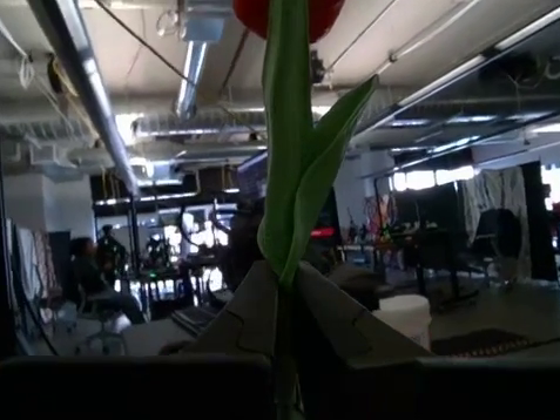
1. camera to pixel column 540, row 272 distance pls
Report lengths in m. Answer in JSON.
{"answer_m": 4.97}
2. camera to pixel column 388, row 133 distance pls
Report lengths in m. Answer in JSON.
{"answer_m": 5.29}
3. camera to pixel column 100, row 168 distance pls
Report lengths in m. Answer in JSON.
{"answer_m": 4.72}
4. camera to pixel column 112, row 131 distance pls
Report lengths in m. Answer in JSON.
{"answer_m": 3.41}
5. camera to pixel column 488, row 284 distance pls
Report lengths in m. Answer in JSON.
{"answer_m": 5.22}
